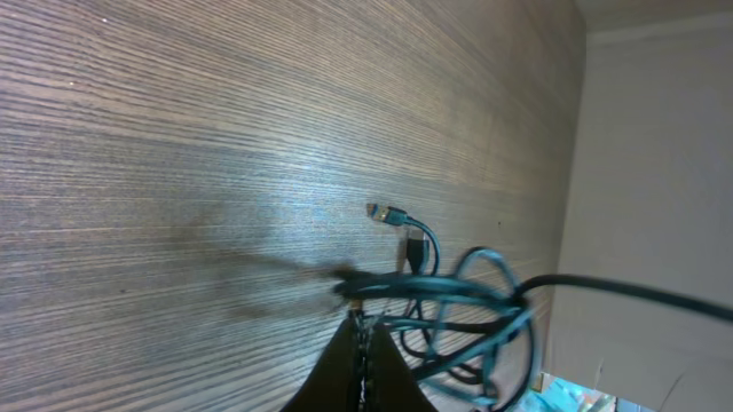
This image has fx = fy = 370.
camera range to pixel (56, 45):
156 mm
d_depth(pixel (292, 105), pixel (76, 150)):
85 mm
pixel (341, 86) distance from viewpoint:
281 mm
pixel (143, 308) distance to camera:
193 mm
